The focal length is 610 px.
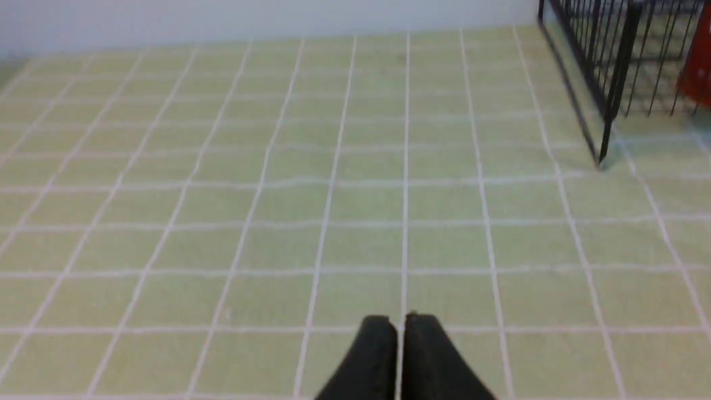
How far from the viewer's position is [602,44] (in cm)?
48.5

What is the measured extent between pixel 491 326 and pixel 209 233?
0.556 feet

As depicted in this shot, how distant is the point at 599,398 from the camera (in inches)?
10.03

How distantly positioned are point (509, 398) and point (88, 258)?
0.239m

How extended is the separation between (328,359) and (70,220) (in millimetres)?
195

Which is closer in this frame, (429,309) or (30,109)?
(429,309)

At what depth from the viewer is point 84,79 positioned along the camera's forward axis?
52.1cm

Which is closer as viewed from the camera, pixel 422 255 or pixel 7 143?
pixel 422 255

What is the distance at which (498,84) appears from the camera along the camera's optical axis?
467 mm

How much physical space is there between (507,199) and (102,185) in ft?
0.843

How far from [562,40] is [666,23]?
0.094 meters

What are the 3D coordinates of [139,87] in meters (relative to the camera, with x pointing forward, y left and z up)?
(0.504, 0.173, 0.091)

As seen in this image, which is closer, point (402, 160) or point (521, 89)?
point (402, 160)

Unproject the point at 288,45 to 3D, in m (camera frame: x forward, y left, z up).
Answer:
(0.547, 0.059, 0.137)

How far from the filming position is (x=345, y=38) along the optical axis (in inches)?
21.69

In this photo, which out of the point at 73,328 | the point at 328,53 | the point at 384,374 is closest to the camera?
the point at 384,374

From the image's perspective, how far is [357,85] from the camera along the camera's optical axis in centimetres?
48.4

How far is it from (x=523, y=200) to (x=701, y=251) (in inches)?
3.86

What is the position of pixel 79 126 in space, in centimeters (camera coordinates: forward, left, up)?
(46.3, 20.2, 5.4)

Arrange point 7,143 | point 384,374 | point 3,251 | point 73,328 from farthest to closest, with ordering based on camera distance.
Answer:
1. point 7,143
2. point 3,251
3. point 73,328
4. point 384,374

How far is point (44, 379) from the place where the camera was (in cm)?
28.7

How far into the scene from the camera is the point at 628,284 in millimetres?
302

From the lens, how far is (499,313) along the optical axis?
0.966 ft
